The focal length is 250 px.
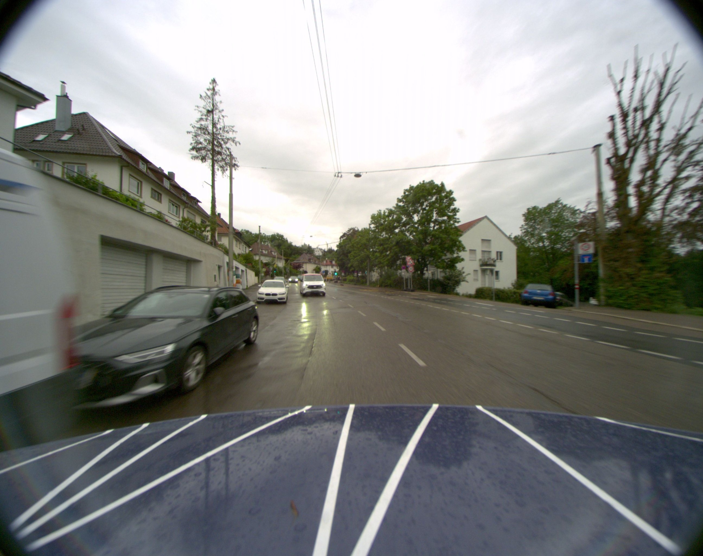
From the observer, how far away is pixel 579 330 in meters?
7.52

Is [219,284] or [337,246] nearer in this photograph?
[219,284]

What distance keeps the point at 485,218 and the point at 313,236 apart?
2609cm

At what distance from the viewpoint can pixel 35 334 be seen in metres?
1.71

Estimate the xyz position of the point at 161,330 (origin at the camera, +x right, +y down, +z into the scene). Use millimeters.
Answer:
(-2893, 751, 3725)

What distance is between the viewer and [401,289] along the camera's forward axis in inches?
1142

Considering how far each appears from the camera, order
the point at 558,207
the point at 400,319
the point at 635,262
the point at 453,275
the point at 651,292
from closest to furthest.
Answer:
the point at 400,319
the point at 651,292
the point at 635,262
the point at 453,275
the point at 558,207

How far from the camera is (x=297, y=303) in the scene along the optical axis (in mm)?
16332

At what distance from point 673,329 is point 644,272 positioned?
580 cm

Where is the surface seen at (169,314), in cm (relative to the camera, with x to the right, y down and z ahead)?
(-377, 70, 509)

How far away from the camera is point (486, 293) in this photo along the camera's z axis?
87.6 feet

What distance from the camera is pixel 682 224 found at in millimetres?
12605

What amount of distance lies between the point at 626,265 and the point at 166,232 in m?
21.0

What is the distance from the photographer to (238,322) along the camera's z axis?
5.36m

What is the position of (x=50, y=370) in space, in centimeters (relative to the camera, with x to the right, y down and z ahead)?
(-215, 63, 175)

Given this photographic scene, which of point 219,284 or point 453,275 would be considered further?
point 453,275

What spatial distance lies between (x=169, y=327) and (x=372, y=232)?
1434 inches

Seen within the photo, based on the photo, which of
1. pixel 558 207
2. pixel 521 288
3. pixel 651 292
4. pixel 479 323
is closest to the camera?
pixel 479 323

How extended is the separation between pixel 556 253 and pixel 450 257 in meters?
17.1

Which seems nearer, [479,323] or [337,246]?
[479,323]

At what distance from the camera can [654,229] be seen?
11377 millimetres

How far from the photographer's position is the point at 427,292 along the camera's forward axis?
25.0 m

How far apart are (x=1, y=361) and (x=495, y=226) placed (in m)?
39.4
